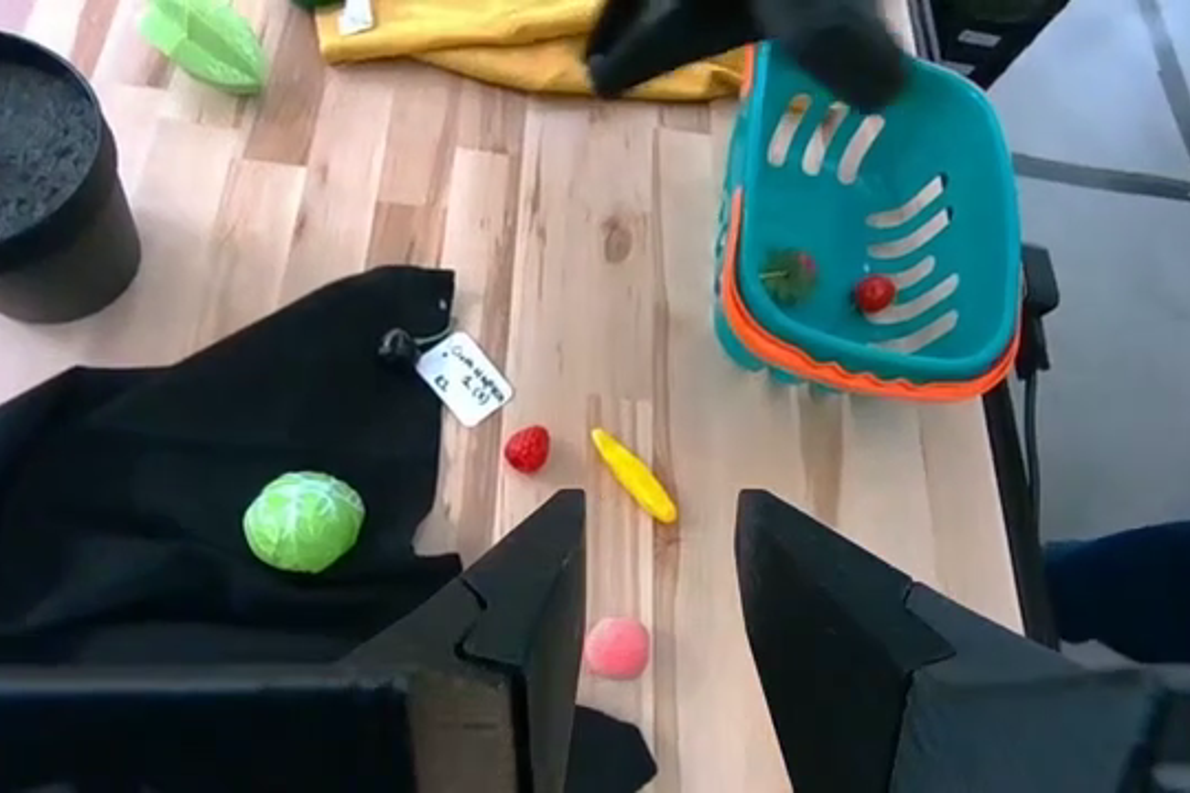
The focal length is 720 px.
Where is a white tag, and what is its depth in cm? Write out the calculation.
Pixel: (459, 373)
Endpoints: (436, 345), (492, 413)
Apparent span = √((492 - 436)² + (413 - 345)²) = 88 px
Actual span ≈ 5.1 cm
Depth = focal length · actual span / apparent span = 720 · 5.1 / 88 = 41.7 cm
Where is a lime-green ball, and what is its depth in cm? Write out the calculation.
Pixel: (303, 520)
Endpoints: (256, 498), (350, 545)
Apparent span = √((350 - 256)² + (545 - 498)²) = 105 px
Actual span ≈ 4.8 cm
Depth = focal length · actual span / apparent span = 720 · 4.8 / 105 = 32.9 cm
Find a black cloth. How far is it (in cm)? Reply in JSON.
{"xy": [78, 562], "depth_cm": 31.3}
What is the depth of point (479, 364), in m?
0.415
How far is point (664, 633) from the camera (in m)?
0.385
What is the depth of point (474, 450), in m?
0.400
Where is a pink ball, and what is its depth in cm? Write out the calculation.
Pixel: (615, 642)
Endpoints: (617, 620), (617, 677)
Apparent span = 677 - 620 = 57 px
Actual span ≈ 2.8 cm
Depth = focal length · actual span / apparent span = 720 · 2.8 / 57 = 35.4 cm
